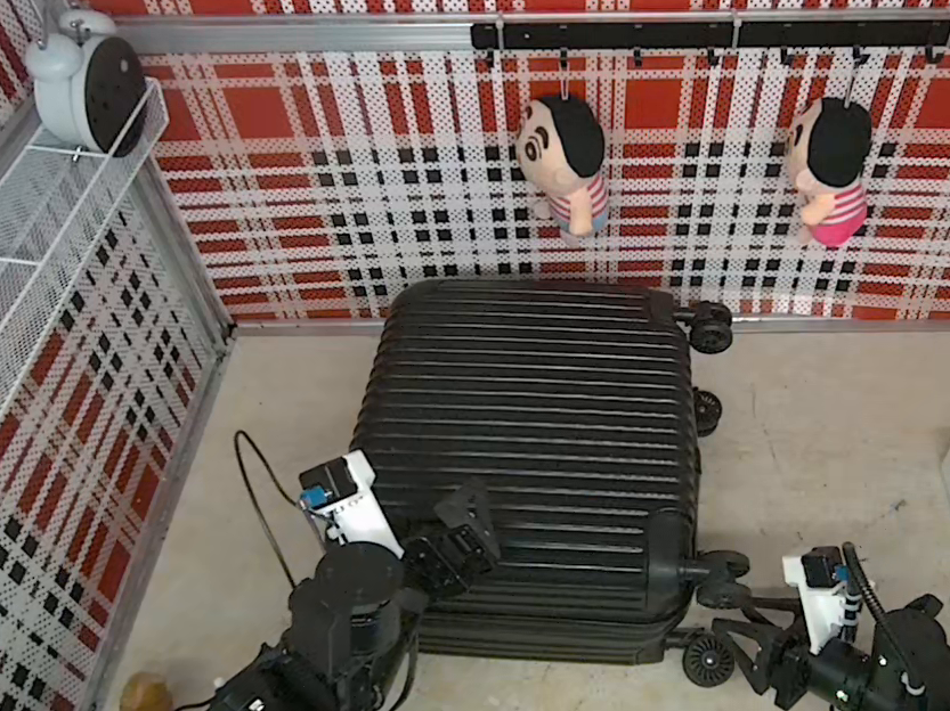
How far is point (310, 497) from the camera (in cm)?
61.5
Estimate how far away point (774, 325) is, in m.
1.305
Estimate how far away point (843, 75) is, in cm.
98.6
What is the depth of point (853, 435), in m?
1.110
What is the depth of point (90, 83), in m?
0.793
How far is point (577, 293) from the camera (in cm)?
99.3
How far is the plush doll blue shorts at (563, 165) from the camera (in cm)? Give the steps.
True size ≈ 10.5 cm
Endpoints: (519, 165), (607, 165)
Apparent size = 607 − 519 = 88 px
Focal length ≈ 840 px
Distance from the camera = focal length × true size / apparent size = 840 × 10.5 / 88 = 100.2 cm
